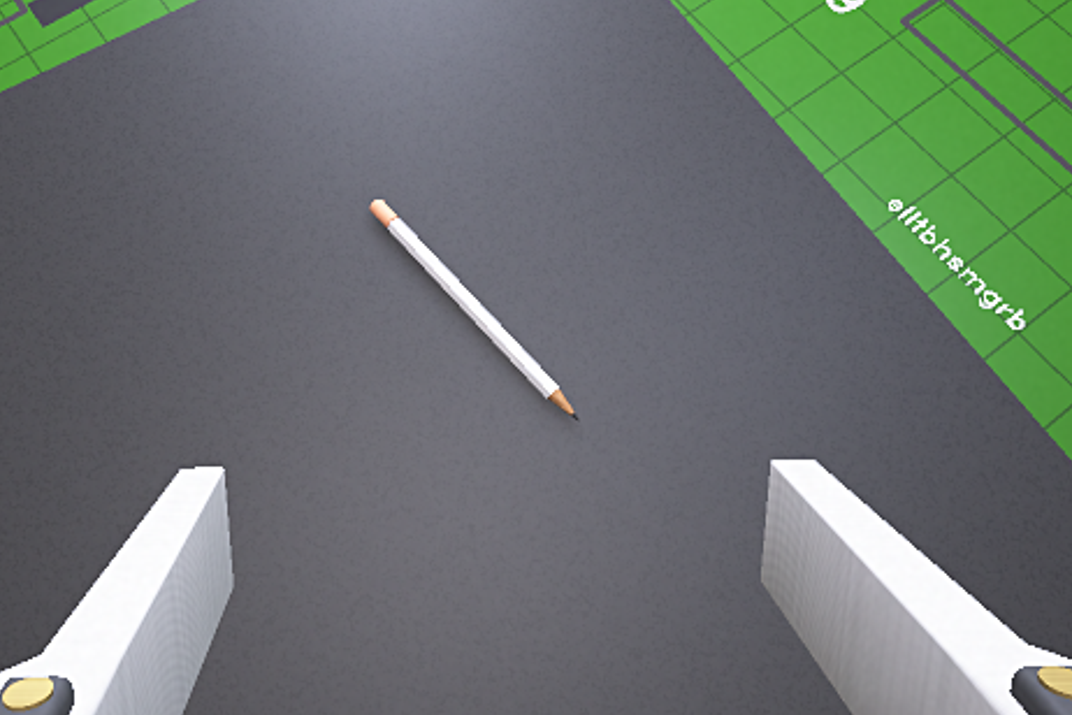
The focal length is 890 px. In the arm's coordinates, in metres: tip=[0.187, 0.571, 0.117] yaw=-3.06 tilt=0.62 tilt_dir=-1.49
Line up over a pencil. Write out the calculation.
Pencil: at (472, 307)
Where the gripper would land if it went straight down: (463, 606)
Gap right in the picture ~ 0.008 m
Gap up in the picture ~ 0.123 m
Picture right, in the arm's axes = (cos(yaw), sin(yaw)) = (cos(-3.06), sin(-3.06)) = (-0.997, -0.082)
Picture up, in the arm's axes = (-sin(yaw), cos(yaw)) = (0.082, -0.997)
Move = gap right * picture right + gap up * picture up = 0.008 * (-0.997, -0.082) + 0.123 * (0.082, -0.997) = (0.002, -0.123) m
Target = tip + move = (0.187, 0.571) + (0.002, -0.123) = (0.189, 0.448) m
Distance to move = sqrt(0.002**2 + (-0.123)**2) = 0.123 m
Lined up before moving (within 0.02 m)? 0.123 >= 0.02, so no
